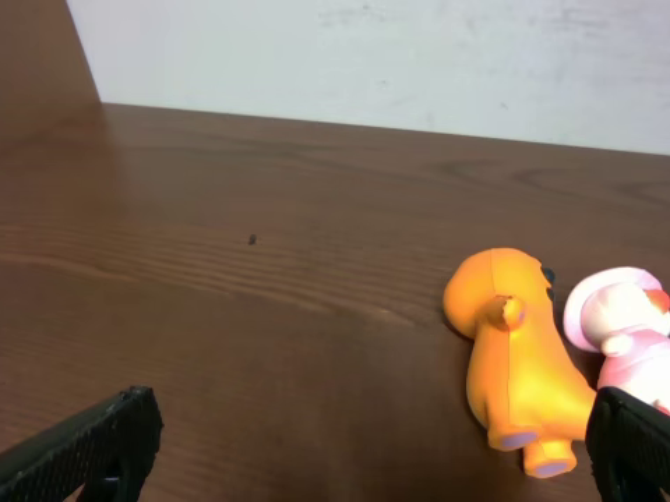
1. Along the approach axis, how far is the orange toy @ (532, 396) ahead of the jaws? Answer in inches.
Still 3.9 inches.
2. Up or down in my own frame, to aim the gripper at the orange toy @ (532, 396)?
Move down.
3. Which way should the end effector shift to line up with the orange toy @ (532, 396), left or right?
It's right for the orange toy @ (532, 396).
